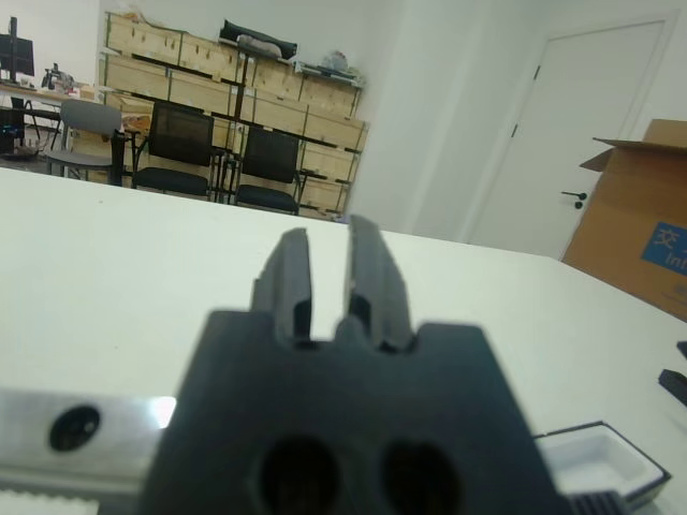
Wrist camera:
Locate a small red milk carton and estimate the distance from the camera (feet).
I can't spot any small red milk carton.

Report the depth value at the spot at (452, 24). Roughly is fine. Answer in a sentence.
The camera is separated from the spot at (452, 24) by 8 ft.

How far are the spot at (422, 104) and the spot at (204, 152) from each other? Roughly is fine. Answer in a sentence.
The distance separating the spot at (422, 104) and the spot at (204, 152) is roughly 6 ft.

